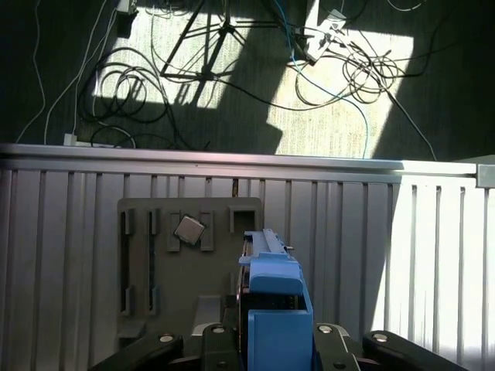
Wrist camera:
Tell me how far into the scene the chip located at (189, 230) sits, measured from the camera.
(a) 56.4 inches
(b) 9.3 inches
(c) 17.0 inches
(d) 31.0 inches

c

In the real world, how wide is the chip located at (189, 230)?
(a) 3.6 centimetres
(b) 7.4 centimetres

a

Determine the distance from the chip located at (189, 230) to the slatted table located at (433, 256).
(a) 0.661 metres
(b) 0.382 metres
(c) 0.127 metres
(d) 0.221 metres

b

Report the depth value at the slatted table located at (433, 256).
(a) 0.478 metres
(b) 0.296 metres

a

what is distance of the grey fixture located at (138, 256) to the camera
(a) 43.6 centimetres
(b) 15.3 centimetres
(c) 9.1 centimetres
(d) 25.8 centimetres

a

